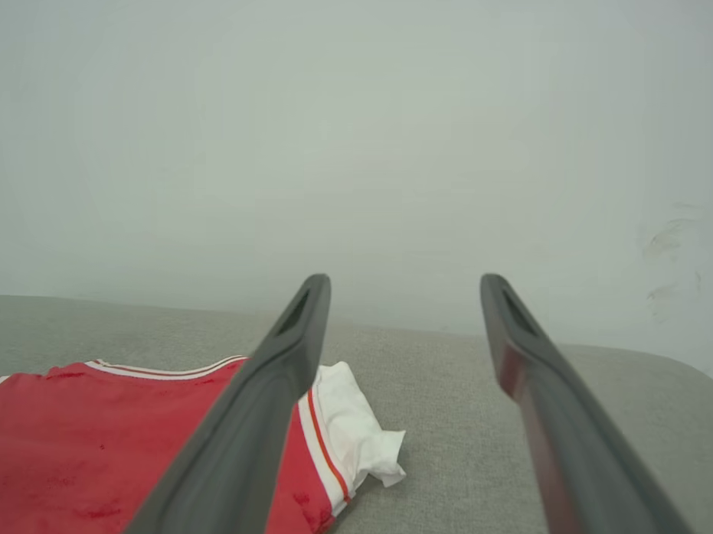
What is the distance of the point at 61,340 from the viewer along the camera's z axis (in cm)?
45.3

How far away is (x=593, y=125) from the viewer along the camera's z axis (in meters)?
0.509

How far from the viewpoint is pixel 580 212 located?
54.9 centimetres

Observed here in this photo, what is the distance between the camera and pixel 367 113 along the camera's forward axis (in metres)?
0.577

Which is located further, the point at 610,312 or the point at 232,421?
the point at 610,312

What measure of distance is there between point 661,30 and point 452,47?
0.951 feet

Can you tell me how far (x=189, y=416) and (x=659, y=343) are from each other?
2.319 feet

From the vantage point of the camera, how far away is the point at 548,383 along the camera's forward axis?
0.228ft

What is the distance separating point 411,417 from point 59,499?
0.252 meters

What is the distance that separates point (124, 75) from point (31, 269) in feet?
1.524

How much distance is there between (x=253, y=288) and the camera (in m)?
0.716

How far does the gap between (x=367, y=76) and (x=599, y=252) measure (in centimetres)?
45.8

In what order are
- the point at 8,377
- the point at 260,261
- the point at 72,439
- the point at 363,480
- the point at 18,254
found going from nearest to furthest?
the point at 363,480 < the point at 72,439 < the point at 8,377 < the point at 260,261 < the point at 18,254

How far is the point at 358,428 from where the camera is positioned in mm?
279

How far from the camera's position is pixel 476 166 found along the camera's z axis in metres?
0.564

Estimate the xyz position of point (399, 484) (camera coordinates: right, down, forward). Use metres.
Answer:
(0.030, 0.154, 0.260)

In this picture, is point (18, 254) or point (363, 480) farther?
point (18, 254)

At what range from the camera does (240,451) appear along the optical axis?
6.5 cm

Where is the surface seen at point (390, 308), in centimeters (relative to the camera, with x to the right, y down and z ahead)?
(6.1, 7.5, 66.9)

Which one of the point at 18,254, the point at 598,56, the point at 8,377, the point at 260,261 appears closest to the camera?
the point at 8,377

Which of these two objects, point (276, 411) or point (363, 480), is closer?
point (276, 411)

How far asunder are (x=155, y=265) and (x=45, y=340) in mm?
304

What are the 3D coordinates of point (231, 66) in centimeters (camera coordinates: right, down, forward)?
(-19.4, -31.3, 60.2)
